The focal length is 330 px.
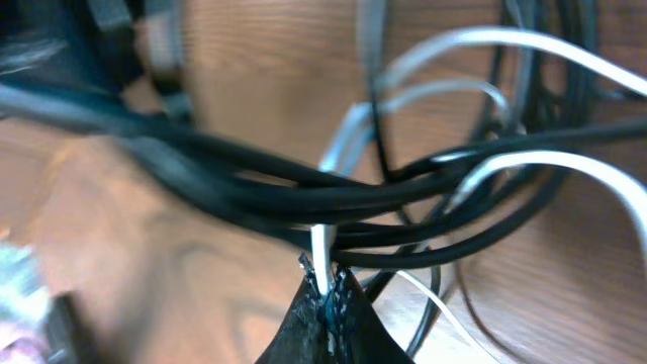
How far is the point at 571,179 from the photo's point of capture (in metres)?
0.163

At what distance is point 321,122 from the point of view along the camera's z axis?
278mm

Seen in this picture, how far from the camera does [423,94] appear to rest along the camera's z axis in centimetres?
22.7

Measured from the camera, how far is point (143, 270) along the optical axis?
15.36 inches

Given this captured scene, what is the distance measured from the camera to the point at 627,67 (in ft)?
0.533

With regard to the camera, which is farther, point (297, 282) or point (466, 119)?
point (297, 282)

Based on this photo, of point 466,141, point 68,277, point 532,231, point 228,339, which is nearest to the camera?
point 532,231

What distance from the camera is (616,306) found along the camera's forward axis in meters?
0.142

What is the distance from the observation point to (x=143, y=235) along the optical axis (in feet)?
1.358

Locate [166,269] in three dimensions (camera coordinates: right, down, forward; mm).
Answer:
(-171, 98, 361)

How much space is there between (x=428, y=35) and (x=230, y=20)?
0.954 feet

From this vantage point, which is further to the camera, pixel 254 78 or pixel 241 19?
pixel 241 19

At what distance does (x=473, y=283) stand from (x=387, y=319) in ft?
0.183

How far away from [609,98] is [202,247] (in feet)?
1.089

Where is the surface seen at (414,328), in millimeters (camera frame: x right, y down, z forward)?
(55, 85, 189)

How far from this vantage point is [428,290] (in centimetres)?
19.0

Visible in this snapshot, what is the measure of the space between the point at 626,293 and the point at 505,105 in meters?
0.109

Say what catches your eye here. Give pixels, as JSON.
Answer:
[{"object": "white cable", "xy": [321, 243]}]
